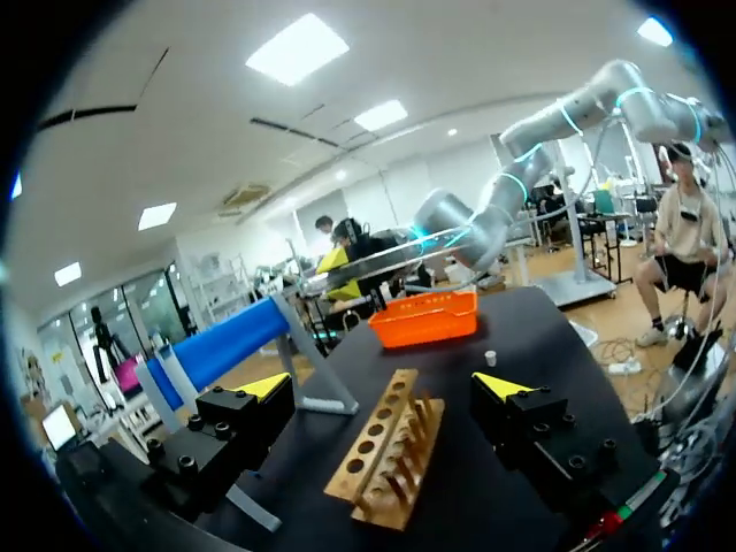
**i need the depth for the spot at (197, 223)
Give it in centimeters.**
365.0

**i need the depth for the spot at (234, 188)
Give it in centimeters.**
316.1

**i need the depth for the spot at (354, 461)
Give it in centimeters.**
22.9

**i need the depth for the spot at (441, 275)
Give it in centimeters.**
412.6

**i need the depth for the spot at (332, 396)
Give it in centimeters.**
52.0

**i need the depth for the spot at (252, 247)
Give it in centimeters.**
512.6

